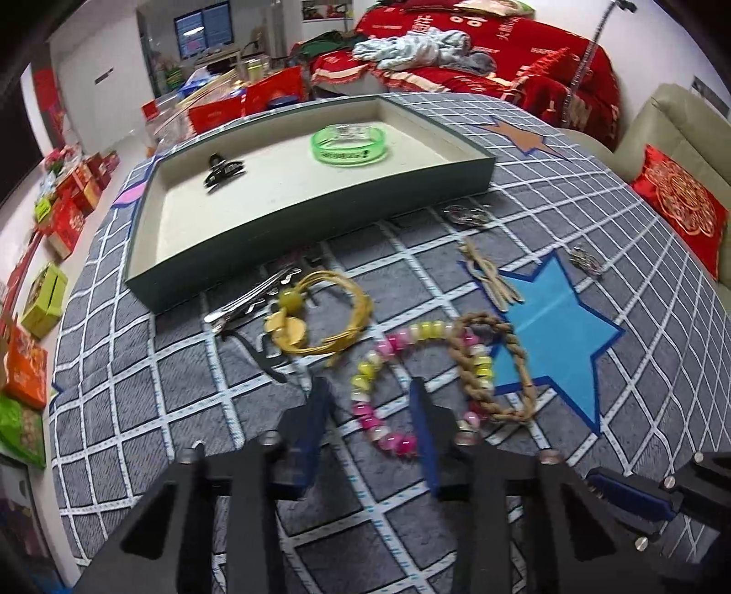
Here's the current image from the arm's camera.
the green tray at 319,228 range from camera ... 17.1cm
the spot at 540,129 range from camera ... 35.5cm
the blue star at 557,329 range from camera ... 14.4cm
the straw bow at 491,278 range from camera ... 16.1cm
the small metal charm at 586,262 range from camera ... 17.3cm
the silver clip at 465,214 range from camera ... 19.6cm
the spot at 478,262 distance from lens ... 16.7cm
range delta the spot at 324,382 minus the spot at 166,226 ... -8.1cm
